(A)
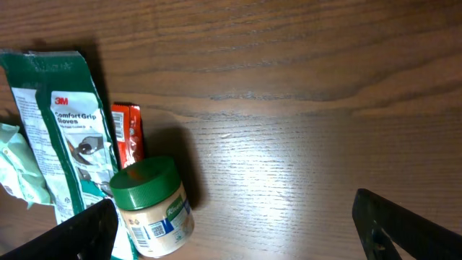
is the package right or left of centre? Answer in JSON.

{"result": "left"}

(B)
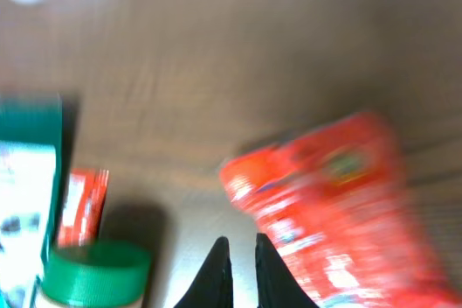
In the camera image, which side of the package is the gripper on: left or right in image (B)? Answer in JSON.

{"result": "right"}

